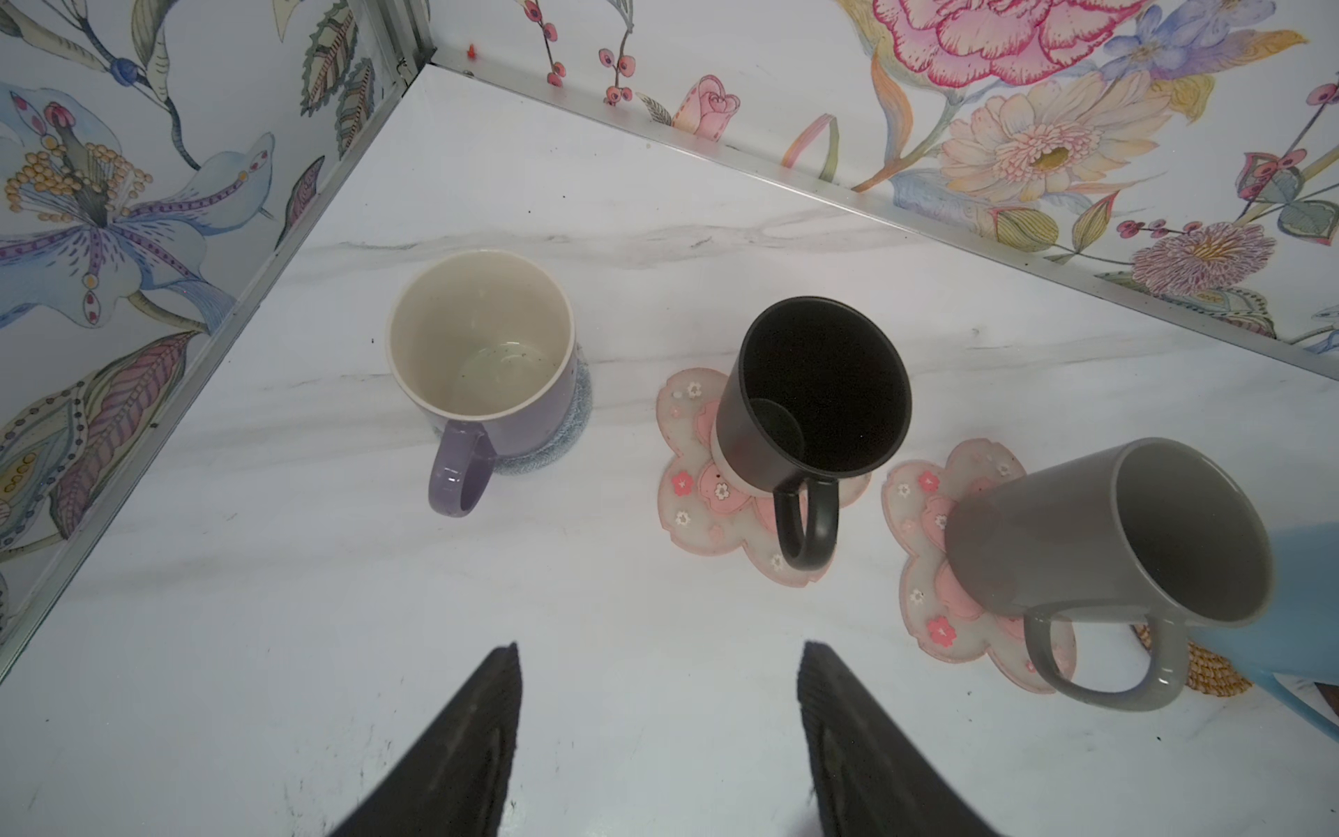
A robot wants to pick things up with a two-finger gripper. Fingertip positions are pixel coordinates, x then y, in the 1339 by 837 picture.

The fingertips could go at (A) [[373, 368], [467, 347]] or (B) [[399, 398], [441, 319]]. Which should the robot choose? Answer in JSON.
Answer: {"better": "A", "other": "finger_hits_object"}

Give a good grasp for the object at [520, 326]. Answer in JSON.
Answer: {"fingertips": [[418, 477], [591, 398]]}

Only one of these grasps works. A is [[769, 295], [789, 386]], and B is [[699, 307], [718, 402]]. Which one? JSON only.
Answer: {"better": "A", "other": "finger_hits_object"}

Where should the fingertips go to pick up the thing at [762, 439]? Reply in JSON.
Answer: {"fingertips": [[706, 401], [859, 495]]}

